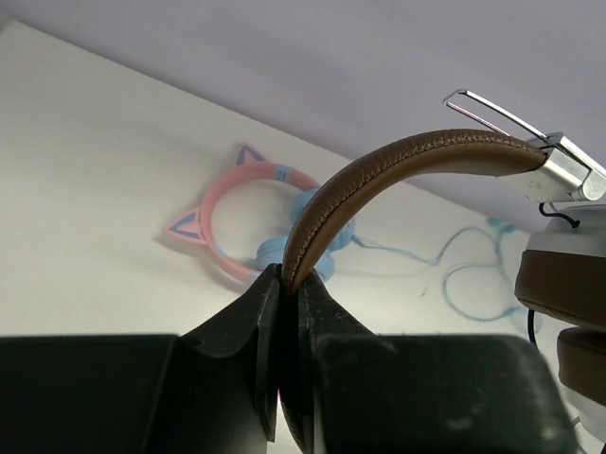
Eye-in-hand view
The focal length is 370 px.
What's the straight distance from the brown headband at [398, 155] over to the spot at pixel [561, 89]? About 45.8 cm
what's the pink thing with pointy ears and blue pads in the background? It's a pair of cat-ear headphones.
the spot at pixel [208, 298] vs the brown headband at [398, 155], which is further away The spot at pixel [208, 298]
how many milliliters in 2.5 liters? 2500 mL
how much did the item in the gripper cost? Can't tell its price from a photo.
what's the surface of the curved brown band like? smooth, leather-like
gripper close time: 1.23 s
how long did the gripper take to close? 1.23 s
